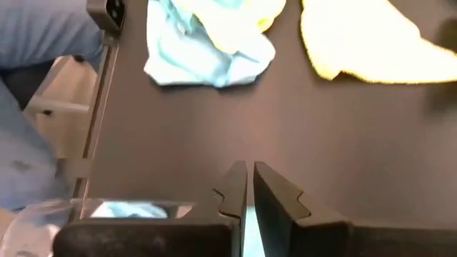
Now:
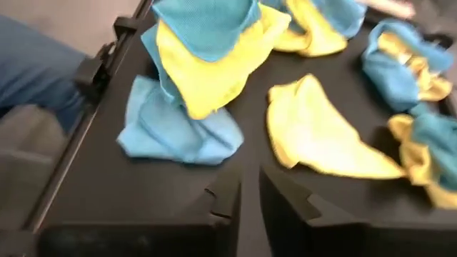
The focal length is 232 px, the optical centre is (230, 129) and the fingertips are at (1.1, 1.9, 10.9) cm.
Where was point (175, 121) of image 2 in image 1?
[198, 44]
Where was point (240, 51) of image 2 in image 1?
out of view
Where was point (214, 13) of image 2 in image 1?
out of view
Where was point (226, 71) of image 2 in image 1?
out of view
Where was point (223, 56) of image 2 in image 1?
out of view
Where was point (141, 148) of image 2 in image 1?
[169, 76]
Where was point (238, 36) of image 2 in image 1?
out of view
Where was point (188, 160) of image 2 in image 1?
[218, 84]
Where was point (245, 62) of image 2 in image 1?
out of view
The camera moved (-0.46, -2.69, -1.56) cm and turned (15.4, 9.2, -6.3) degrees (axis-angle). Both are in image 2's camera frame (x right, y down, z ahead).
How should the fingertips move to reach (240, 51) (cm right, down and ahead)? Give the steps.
Same point in image 1: out of view, so can't triangulate
Depth by eye ~ 30.2 cm
Right of the camera = (x - centre x) * depth / focal length = (240 - 230) * 30.2 / 232 = 1.3 cm
Down from the camera = (y - centre y) * depth / focal length = (51 - 129) * 30.2 / 232 = -10.2 cm
From the fingertips = (right, down, depth) - fingertips = (1.3, -10.2, 30.2) - (1.1, 1.9, 10.9) = (0.2, -12.1, 19.3) cm
If I closed now, would that point be between the fingertips? no
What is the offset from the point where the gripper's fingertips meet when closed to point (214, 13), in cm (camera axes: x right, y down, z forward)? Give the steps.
Same point in image 1: out of view, so can't triangulate
Depth by eye ~ 28.5 cm
Right of the camera = (x - centre x) * depth / focal length = (214 - 230) * 28.5 / 232 = -2.0 cm
Down from the camera = (y - centre y) * depth / focal length = (13 - 129) * 28.5 / 232 = -14.2 cm
From the fingertips = (right, down, depth) - fingertips = (-2.0, -14.2, 28.5) - (1.1, 1.9, 10.9) = (-3.1, -16.1, 17.6) cm
If I closed now, would that point be between the fingertips? no
